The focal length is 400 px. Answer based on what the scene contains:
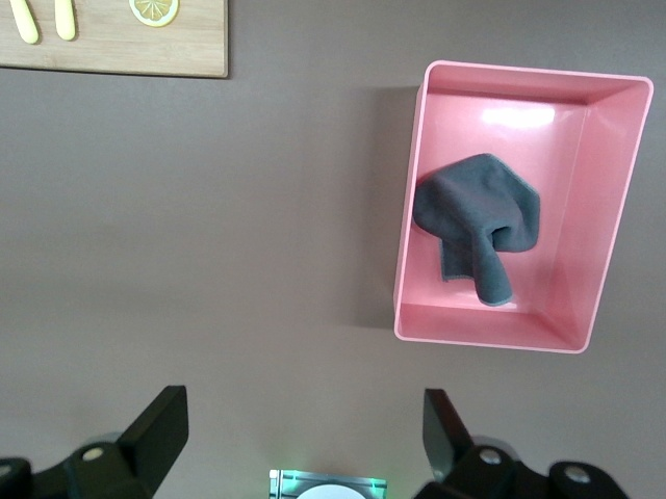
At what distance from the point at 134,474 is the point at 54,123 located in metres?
0.587

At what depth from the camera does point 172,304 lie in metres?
0.601

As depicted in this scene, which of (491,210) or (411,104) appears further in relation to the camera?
(411,104)

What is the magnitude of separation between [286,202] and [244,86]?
160mm

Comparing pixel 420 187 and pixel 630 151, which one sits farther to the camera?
pixel 420 187

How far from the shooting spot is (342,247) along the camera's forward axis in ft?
1.883

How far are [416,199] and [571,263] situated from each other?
22.4 centimetres

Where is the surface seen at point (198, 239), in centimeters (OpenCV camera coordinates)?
(-19.6, -1.6, 57.5)

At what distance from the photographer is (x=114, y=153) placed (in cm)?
54.8

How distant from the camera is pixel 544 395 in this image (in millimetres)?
621

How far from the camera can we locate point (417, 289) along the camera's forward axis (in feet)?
1.923

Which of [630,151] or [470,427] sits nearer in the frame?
[630,151]

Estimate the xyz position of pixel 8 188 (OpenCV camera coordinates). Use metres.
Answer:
(-0.462, -0.088, 0.563)

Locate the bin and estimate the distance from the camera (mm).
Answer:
(615, 220), 455 mm

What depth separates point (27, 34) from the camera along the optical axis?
1.634ft

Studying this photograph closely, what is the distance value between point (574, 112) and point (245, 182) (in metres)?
0.446

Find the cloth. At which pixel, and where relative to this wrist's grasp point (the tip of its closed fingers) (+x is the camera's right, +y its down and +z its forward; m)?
[479, 222], offset (0.182, -0.093, 0.315)

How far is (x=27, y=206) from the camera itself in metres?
0.569

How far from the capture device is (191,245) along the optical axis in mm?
578
